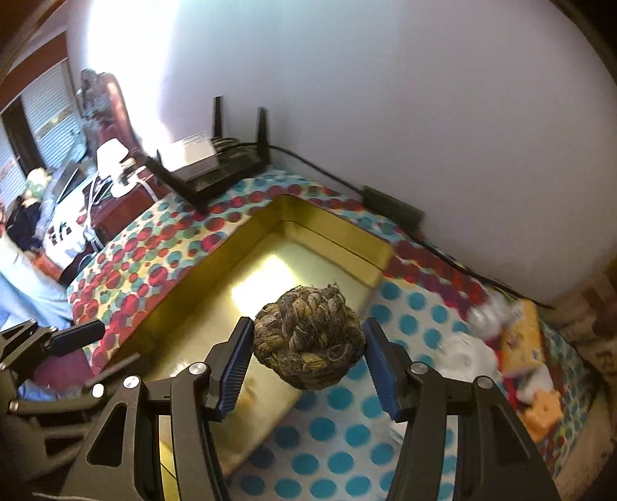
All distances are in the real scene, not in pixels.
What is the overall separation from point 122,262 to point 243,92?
0.355 m

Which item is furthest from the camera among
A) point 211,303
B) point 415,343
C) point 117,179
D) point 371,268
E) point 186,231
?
point 117,179

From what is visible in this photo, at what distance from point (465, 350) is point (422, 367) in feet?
0.492

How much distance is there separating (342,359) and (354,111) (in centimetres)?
29.6

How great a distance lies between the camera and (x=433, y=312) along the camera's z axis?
24.8 cm

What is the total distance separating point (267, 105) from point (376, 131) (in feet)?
0.635

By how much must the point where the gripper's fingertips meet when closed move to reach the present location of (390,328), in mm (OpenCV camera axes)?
(88, 36, 111)

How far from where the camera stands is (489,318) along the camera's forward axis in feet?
0.672

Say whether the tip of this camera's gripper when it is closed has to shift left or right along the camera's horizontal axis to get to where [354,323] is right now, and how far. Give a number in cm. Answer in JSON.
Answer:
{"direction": "right", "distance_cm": 2.1}

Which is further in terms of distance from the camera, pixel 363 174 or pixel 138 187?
pixel 138 187

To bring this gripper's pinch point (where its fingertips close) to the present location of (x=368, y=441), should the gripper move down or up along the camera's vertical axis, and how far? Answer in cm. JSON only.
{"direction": "down", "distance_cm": 13.2}

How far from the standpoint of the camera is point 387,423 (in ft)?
0.594

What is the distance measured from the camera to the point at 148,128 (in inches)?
26.50

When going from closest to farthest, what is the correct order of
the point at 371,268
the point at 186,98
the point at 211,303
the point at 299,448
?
the point at 299,448, the point at 211,303, the point at 371,268, the point at 186,98

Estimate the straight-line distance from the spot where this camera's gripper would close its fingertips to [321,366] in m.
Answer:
0.038

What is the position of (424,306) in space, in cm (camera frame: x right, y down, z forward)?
(13.7, 5.3, 25.3)

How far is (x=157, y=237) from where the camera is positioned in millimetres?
314

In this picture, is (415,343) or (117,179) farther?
(117,179)

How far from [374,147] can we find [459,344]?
10.25 inches

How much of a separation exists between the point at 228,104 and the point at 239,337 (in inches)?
18.25

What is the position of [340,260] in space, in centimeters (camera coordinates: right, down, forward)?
(3.9, -0.2, 28.6)

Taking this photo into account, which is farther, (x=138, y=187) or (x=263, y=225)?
(x=138, y=187)

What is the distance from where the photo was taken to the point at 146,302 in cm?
25.3

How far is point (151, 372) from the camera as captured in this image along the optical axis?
7.85 inches

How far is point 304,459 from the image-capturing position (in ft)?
0.534

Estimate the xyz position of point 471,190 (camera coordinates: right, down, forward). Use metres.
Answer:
(0.202, -0.088, 0.233)

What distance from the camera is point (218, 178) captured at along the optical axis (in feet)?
1.127
